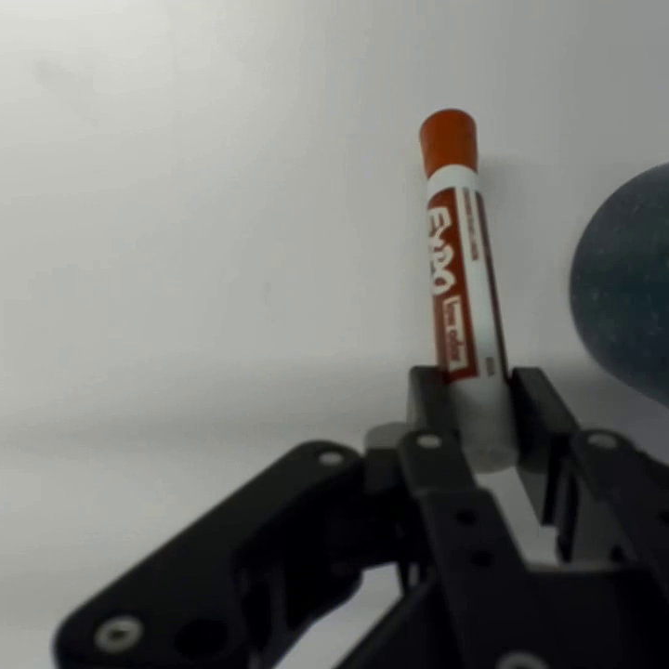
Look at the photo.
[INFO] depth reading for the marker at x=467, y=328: 18 cm
